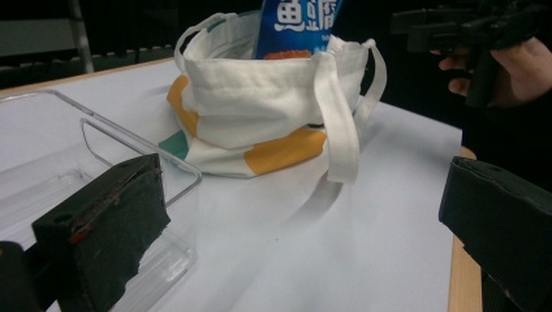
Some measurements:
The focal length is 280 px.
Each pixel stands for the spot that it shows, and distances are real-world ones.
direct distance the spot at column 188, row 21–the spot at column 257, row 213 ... 58 in
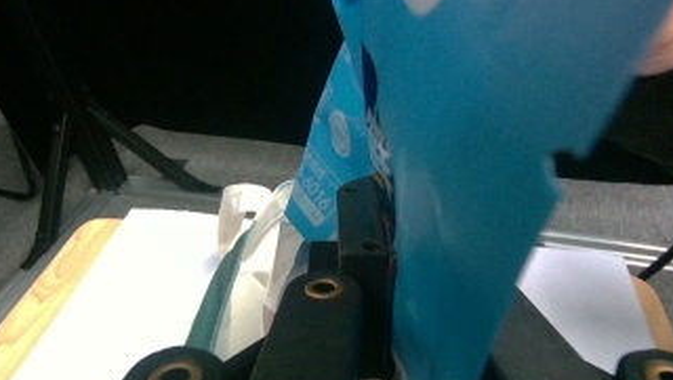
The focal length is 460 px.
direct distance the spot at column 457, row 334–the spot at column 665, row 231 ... 59 in
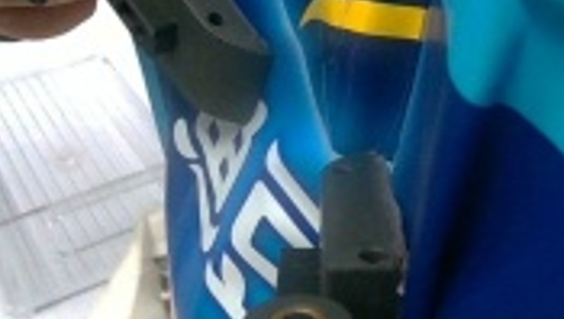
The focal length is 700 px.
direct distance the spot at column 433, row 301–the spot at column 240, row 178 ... 3 in
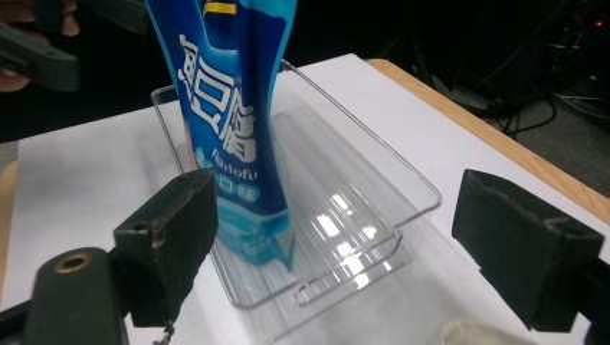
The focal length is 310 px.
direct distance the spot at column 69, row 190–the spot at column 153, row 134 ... 4 in
